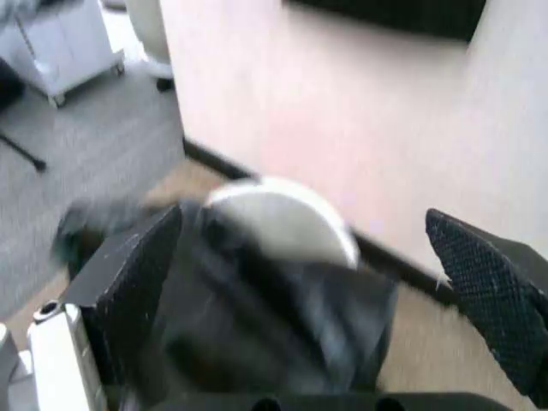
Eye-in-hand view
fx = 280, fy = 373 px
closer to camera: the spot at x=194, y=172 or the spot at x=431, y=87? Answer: the spot at x=431, y=87
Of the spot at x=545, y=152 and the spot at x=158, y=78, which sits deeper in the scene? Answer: the spot at x=158, y=78
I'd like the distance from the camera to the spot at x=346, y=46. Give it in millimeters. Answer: 501 mm
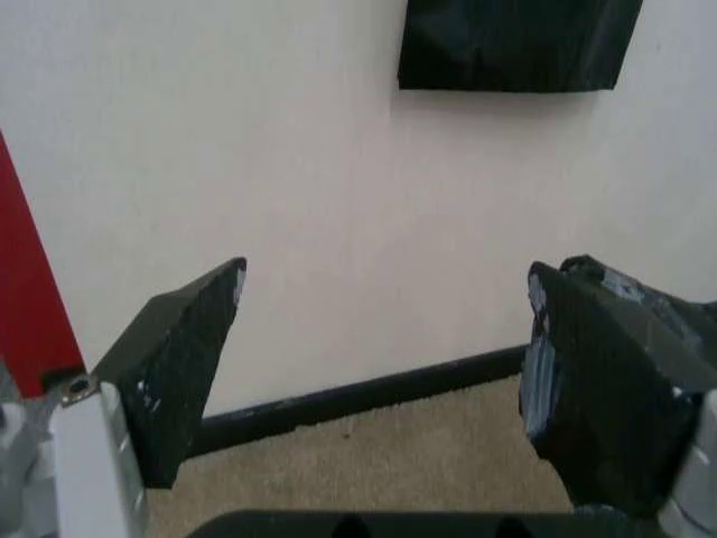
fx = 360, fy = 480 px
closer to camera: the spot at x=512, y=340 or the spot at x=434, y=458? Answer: the spot at x=434, y=458
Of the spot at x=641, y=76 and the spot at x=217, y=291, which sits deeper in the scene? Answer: the spot at x=641, y=76
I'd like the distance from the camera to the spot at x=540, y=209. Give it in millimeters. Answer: 566 mm
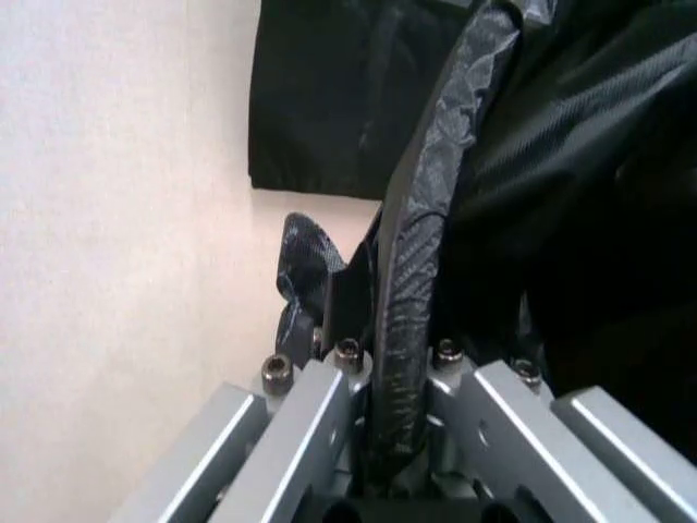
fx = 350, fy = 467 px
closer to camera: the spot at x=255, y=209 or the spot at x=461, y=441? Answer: the spot at x=461, y=441
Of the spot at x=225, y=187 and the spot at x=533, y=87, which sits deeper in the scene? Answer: the spot at x=225, y=187
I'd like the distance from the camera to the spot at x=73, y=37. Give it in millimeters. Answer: 221 mm
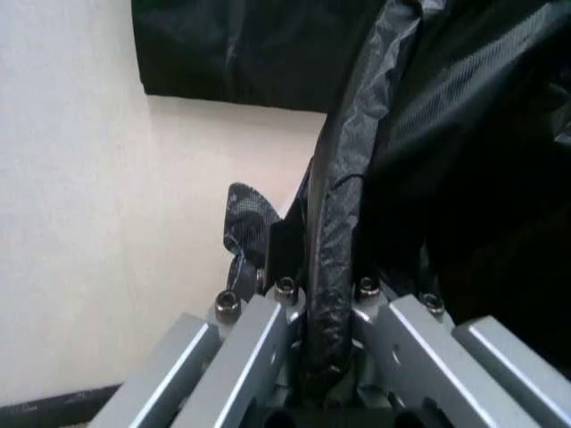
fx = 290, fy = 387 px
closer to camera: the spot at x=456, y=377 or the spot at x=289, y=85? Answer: the spot at x=456, y=377
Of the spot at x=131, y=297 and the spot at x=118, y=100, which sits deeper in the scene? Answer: the spot at x=131, y=297
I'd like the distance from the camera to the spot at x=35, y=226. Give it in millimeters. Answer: 324 mm
